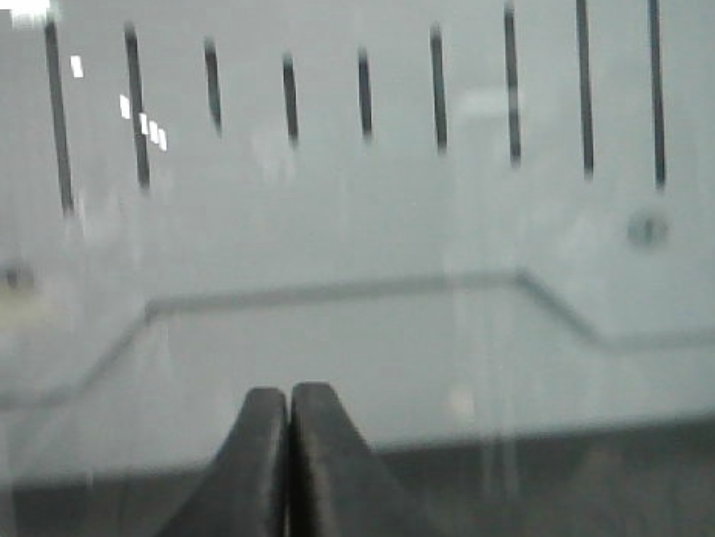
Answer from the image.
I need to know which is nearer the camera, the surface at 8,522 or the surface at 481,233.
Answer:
the surface at 8,522
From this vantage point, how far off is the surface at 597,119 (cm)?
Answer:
104.9 centimetres
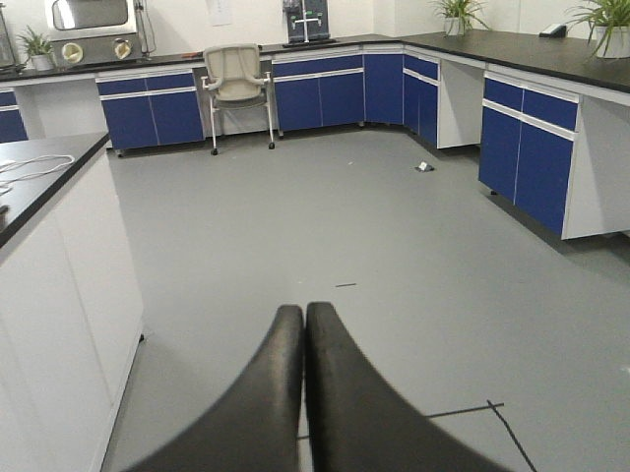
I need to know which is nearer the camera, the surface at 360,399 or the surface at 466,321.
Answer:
the surface at 360,399
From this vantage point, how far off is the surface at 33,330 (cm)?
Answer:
101.7 centimetres
